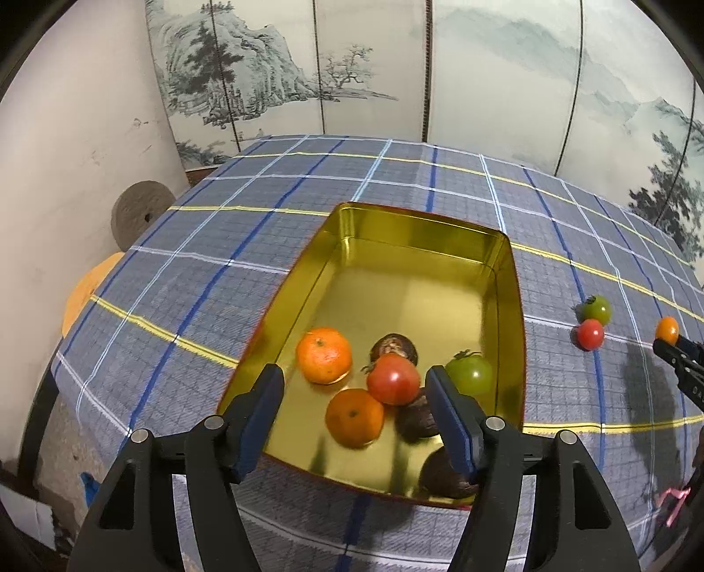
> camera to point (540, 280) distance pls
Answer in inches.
That's 10.0 in.
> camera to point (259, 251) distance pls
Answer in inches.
That's 11.7 in.
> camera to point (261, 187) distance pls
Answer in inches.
That's 16.0 in.
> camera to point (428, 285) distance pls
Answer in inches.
That's 10.0 in.
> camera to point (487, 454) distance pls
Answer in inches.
That's 2.4 in.
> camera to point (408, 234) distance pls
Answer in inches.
That's 10.7 in.
